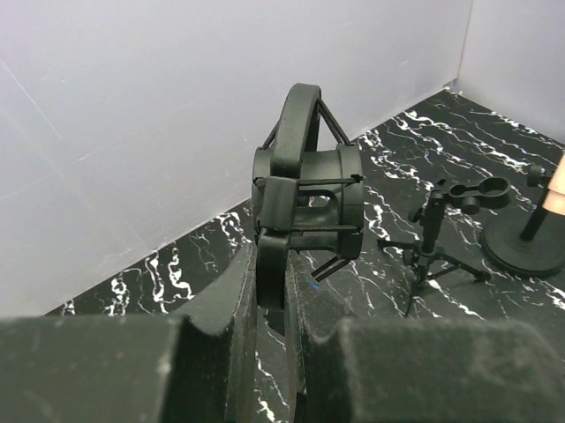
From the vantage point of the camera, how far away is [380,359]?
0.031 m

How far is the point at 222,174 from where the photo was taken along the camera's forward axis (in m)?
0.652

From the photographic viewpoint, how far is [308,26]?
560 millimetres

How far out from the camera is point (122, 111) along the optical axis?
497 millimetres

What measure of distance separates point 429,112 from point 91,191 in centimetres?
69.7

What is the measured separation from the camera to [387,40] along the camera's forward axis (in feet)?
2.143

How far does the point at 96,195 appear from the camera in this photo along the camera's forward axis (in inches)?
21.81

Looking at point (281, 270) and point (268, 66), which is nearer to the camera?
point (281, 270)

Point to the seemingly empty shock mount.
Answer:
(305,189)

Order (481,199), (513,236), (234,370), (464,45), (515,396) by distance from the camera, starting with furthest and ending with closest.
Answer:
(464,45)
(513,236)
(481,199)
(234,370)
(515,396)

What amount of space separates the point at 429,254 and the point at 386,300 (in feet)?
0.345

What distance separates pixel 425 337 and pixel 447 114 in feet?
2.728

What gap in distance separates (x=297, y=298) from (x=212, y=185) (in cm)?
58.4

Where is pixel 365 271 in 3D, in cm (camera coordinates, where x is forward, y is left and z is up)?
(55.4, -14.3, -9.2)

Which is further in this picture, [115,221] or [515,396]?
[115,221]

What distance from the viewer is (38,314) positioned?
63.1cm

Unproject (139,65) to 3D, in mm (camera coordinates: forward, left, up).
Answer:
(473, 188, 205)

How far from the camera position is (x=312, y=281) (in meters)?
0.102
